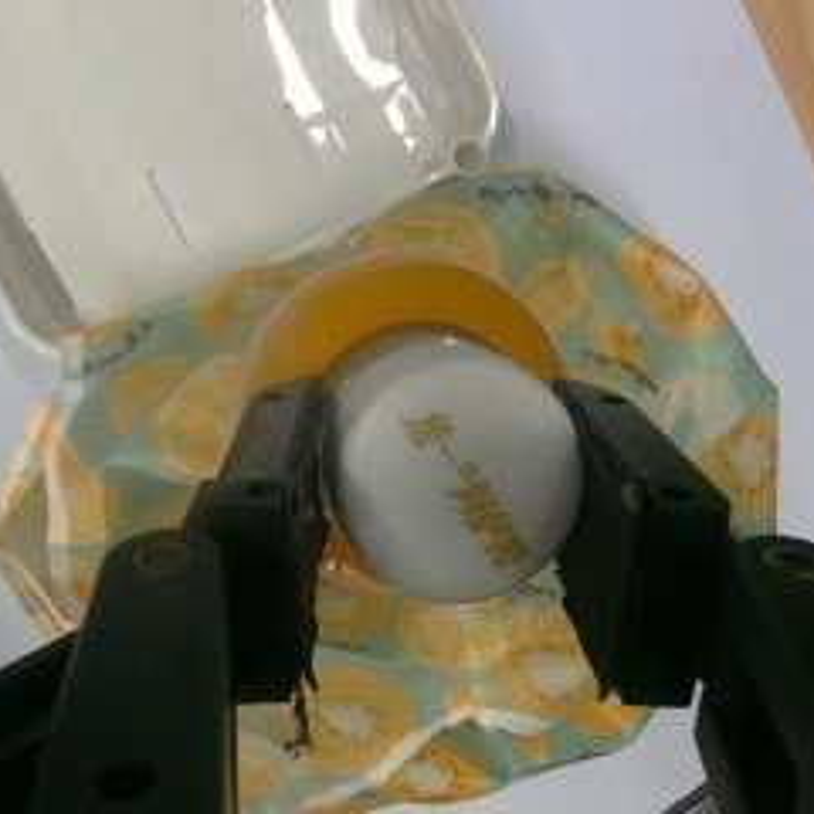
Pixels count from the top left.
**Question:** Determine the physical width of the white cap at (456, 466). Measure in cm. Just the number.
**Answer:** 3.1

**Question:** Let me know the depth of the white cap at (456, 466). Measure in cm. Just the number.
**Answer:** 9.1

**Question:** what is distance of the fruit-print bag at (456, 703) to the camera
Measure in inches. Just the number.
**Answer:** 10.6

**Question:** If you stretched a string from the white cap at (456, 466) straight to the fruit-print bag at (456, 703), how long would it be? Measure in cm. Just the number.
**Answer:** 20.6

